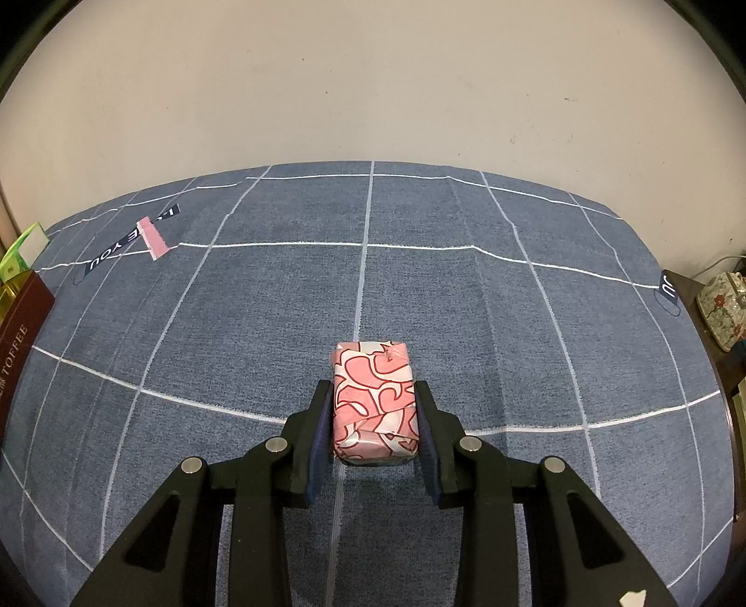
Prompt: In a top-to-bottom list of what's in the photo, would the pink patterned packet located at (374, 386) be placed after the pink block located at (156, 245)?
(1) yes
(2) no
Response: 1

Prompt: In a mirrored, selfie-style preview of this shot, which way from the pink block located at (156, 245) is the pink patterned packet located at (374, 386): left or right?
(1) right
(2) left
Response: 2

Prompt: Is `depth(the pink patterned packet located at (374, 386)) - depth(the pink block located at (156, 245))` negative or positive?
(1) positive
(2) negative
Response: 2

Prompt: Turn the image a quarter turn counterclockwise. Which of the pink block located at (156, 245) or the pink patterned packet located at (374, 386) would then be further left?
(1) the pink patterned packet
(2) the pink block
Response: 2

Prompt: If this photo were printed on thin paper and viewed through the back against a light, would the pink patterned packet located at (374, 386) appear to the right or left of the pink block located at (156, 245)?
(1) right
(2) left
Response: 2

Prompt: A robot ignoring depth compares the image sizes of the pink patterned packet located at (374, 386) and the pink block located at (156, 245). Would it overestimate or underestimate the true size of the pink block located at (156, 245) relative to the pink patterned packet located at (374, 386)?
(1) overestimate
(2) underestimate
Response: 2

